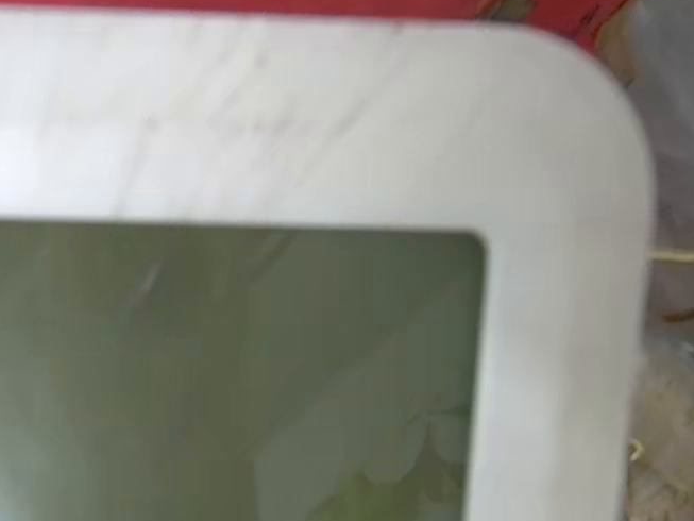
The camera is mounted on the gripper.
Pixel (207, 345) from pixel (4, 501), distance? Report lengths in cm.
2.3
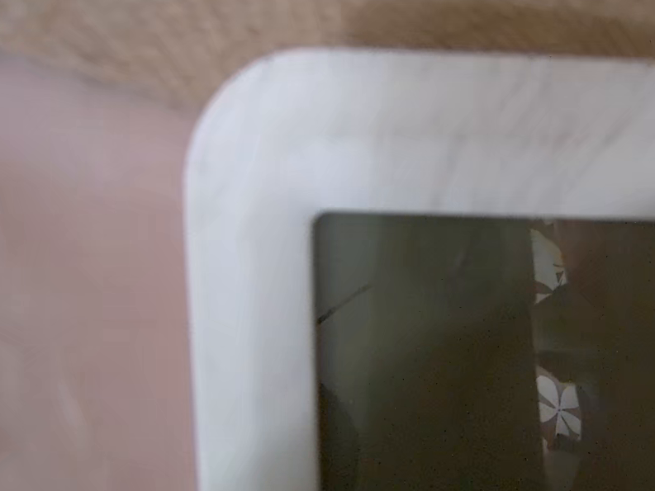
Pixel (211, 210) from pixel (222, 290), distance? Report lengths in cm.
0.8
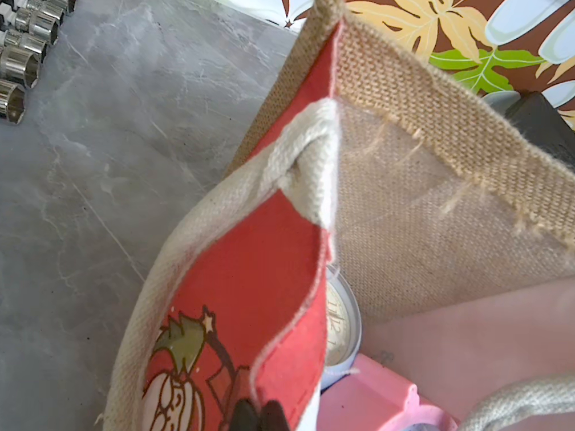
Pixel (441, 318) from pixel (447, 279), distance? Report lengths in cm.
3.4
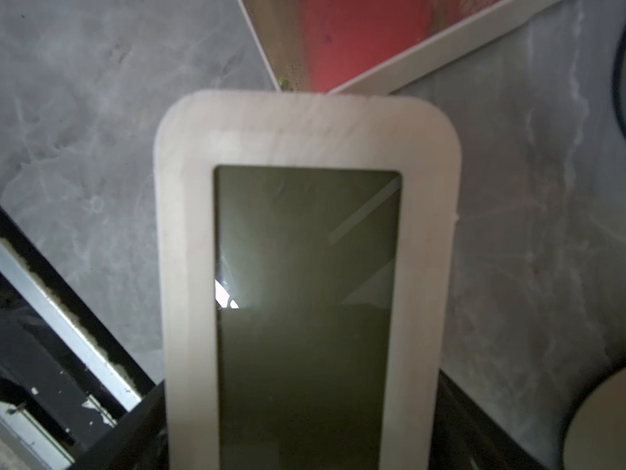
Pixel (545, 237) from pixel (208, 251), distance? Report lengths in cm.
13.3
